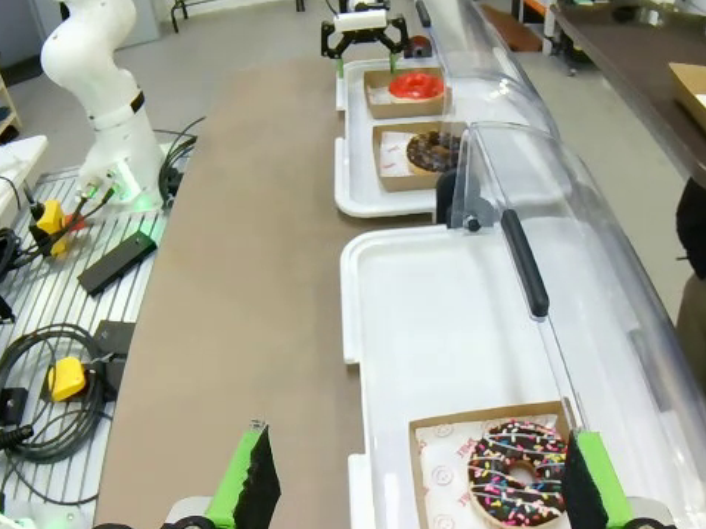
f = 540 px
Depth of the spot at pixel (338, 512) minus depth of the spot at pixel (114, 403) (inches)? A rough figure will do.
-11 inches

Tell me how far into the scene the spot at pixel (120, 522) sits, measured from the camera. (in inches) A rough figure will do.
17 inches

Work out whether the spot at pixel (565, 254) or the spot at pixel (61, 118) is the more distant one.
The spot at pixel (61, 118)

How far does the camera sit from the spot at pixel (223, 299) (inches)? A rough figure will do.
24 inches

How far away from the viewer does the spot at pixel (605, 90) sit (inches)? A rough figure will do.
105 inches

